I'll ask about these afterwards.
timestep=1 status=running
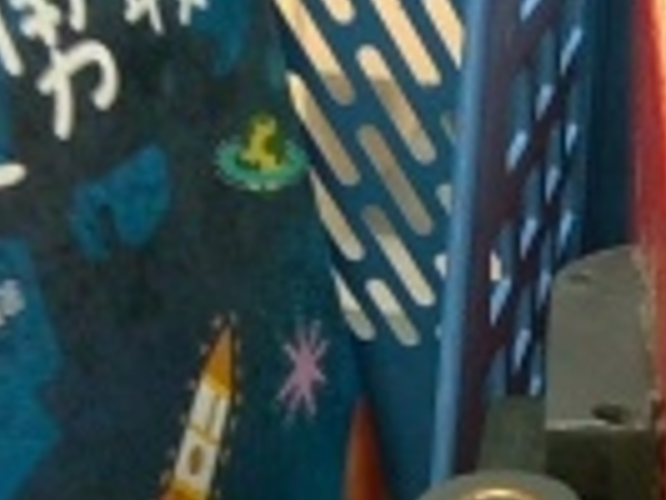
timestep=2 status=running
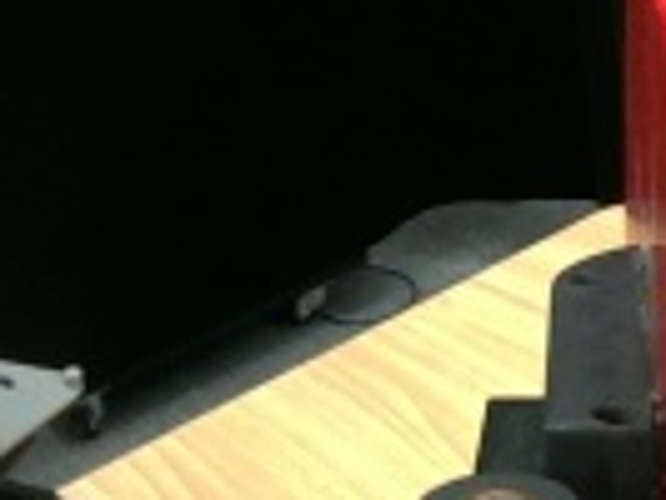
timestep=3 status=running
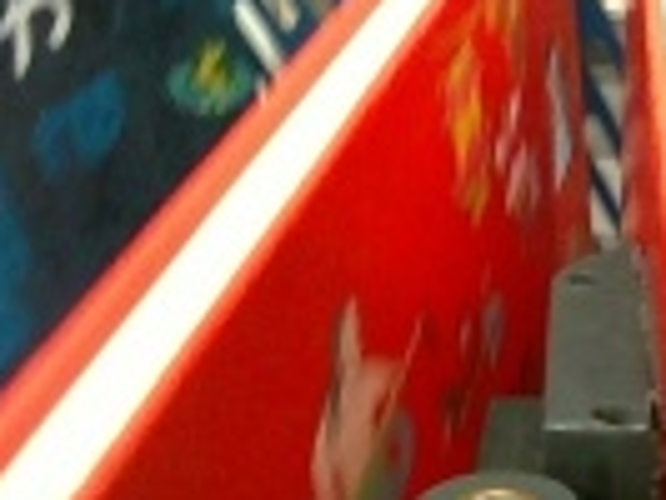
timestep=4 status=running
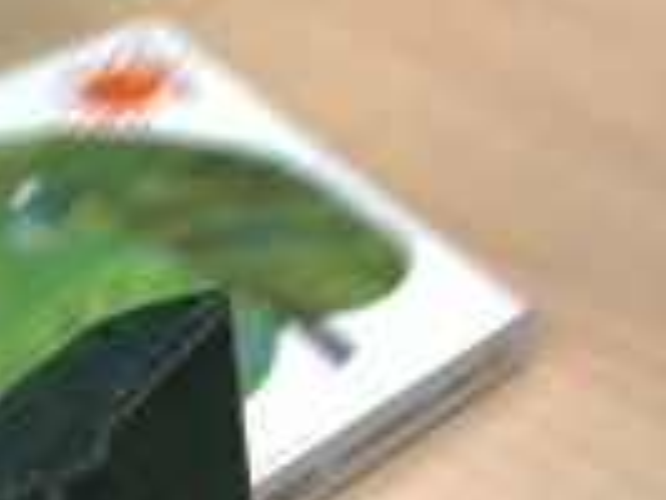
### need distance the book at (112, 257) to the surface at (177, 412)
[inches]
7.5

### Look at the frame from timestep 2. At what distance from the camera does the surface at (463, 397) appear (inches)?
21.2

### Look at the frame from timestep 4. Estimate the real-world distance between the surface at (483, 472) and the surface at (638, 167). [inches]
4.1

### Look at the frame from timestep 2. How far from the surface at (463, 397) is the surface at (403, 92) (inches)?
49.1

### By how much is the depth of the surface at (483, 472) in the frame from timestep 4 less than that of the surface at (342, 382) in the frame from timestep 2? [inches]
14.0

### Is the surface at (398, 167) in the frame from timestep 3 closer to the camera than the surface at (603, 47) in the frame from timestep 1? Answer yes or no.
Yes

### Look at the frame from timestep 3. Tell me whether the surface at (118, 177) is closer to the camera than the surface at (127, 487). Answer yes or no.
No

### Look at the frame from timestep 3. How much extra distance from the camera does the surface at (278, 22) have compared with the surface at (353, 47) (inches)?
5.7

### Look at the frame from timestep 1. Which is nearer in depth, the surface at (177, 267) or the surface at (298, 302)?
surface at (177, 267)

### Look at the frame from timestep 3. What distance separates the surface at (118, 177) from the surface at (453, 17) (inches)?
3.5

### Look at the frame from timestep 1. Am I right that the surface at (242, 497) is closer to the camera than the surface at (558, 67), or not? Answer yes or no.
No

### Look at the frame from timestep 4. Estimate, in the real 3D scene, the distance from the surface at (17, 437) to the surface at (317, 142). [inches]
9.7

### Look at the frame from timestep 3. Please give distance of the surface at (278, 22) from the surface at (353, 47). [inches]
5.8

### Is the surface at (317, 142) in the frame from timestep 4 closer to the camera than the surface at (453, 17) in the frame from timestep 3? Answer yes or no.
No

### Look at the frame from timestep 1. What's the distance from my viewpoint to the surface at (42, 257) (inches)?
6.4

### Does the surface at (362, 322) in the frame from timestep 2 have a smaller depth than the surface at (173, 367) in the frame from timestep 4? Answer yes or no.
No

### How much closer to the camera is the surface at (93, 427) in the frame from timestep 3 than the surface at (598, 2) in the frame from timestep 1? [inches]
4.8

